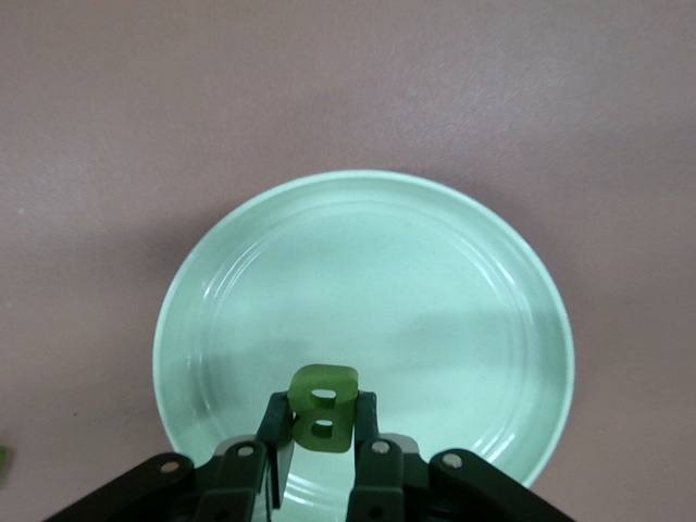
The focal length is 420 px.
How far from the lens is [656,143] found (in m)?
0.20

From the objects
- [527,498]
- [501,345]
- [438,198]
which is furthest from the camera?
[501,345]

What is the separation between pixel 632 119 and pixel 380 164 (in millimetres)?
119

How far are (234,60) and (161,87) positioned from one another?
3.8 cm

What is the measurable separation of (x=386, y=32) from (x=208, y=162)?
0.10 m

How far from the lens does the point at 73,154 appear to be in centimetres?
20.7

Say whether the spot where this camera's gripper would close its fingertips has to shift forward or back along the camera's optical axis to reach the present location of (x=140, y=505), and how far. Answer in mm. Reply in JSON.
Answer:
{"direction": "back", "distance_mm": 68}

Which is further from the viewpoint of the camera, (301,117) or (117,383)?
(117,383)

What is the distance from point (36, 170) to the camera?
0.686 feet

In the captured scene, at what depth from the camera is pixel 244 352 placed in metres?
0.22

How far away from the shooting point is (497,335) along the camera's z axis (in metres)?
0.21

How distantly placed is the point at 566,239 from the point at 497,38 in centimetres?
10.0

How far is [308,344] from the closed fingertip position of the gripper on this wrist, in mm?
58

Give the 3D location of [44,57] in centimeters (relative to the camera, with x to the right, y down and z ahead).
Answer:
(-14.6, -9.8, 19.9)

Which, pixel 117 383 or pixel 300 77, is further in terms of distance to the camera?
pixel 117 383

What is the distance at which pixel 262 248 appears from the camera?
206 millimetres

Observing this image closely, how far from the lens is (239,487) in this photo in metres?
0.10

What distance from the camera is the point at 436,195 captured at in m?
0.18

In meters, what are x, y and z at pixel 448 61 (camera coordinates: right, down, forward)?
(0.045, -0.092, 0.192)

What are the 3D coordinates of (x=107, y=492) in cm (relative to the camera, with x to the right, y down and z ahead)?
(-5.8, 5.5, 9.9)

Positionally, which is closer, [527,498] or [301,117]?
[527,498]

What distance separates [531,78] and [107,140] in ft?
0.67

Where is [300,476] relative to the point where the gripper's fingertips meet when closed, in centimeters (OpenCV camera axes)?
(-1.7, 5.8, 6.6)

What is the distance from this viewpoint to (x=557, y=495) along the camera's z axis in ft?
0.77

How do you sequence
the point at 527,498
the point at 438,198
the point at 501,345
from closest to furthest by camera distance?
the point at 527,498, the point at 438,198, the point at 501,345

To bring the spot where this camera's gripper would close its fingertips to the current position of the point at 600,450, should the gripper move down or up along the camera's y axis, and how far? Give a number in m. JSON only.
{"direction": "down", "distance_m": 0.043}

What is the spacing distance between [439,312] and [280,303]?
3.18 inches
